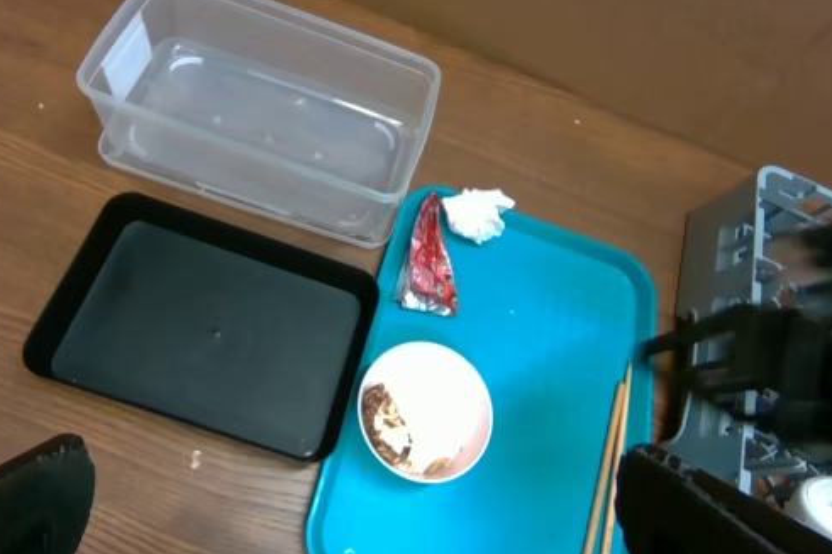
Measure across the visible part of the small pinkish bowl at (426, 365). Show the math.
Actual size ≈ 12.0 cm
Edges: (425, 343), (425, 481)
Size in the image = 481 - 343 = 138 px
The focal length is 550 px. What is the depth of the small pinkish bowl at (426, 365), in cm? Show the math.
Distance = focal length * actual size / size in the image = 550 * 12.0 / 138 = 47.8 cm
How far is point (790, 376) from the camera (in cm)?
28.6
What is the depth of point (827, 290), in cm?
31.4
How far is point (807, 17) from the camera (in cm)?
56.5
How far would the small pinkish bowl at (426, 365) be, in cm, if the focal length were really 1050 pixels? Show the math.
Distance = focal length * actual size / size in the image = 1050 * 12.0 / 138 = 91.3 cm
